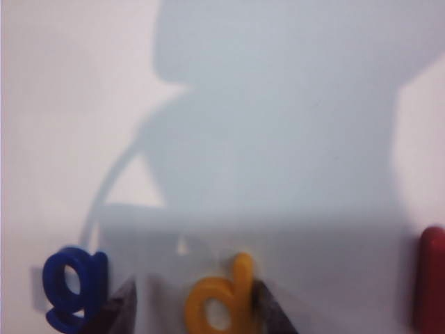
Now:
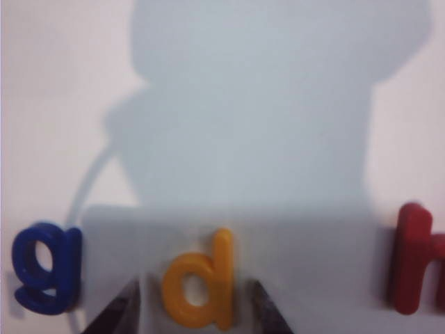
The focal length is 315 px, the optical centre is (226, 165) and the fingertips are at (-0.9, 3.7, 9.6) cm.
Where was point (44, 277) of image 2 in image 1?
[72, 299]
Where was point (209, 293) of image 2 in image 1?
[231, 317]
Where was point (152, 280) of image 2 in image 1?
[175, 302]
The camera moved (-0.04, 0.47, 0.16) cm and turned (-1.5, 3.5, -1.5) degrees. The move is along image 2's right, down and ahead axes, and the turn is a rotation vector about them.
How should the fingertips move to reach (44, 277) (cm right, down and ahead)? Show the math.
Same point in image 1: (72, 299)
Lens distortion: small
Corrected for the turn = (72, 299) rotated by (1.5, -3.5, 1.5) degrees = (46, 289)
Shift in y = 289 − 277 = 12 px
Pixels from centre = 289 − 165 = 124 px
Depth = (focal length × move down − pixels from centre × move ahead) ÷ shift = (315 × 0.47 − 124 × 0.16) ÷ 12 = (148.05 − 19.84) ÷ 12 = 128.21 ÷ 12 = 10.7 cm
Right of the camera = (x − centre x) × depth ÷ focal length = (44 − 226) × 10.7 ÷ 315 = -6.2 cm
Down from the camera = (y − centre y) × depth ÷ focal length = (277 − 165) × 10.7 ÷ 315 = 3.8 cm
Offset = (right, down, depth) − fingertips = (-6.2, 3.8, 10.7) − (-0.9, 3.7, 9.6) = (-5.3, 0.1, 1.1) cm
Is that point where the fingertips would close? no
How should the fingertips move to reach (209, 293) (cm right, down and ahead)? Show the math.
Same point in image 1: (231, 317)
Lens distortion: small
Corrected for the turn = (231, 317) rotated by (1.5, -3.5, 1.5) degrees = (208, 307)
Shift in y = 307 − 293 = 14 px
Pixels from centre = 307 − 165 = 142 px
Depth = (focal length × move down − pixels from centre × move ahead) ÷ shift = (315 × 0.47 − 142 × 0.16) ÷ 14 = (148.05 − 22.72) ÷ 14 = 125.33 ÷ 14 = 9.0 cm
Right of the camera = (x − centre x) × depth ÷ focal length = (209 − 226) × 9.0 ÷ 315 = -0.5 cm
Down from the camera = (y − centre y) × depth ÷ focal length = (293 − 165) × 9.0 ÷ 315 = 3.7 cm
Offset = (right, down, depth) − fingertips = (-0.5, 3.7, 9.0) − (-0.9, 3.7, 9.6) = (0.4, 0.0, -0.6) cm
Is that point where the fingertips would close? yes
